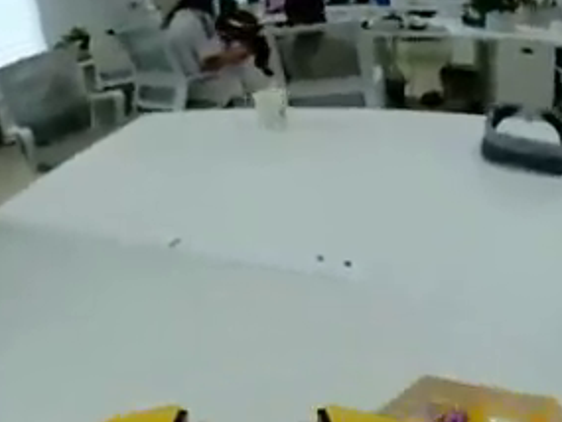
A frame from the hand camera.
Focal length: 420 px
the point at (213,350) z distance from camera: 38 centimetres.
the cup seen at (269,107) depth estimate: 88 centimetres.
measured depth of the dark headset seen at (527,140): 61 centimetres.
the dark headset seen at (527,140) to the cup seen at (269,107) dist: 52 centimetres.
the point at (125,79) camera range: 312 centimetres.
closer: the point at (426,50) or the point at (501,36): The point at (501,36).
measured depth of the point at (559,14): 281 centimetres.
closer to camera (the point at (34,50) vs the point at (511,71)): The point at (511,71).
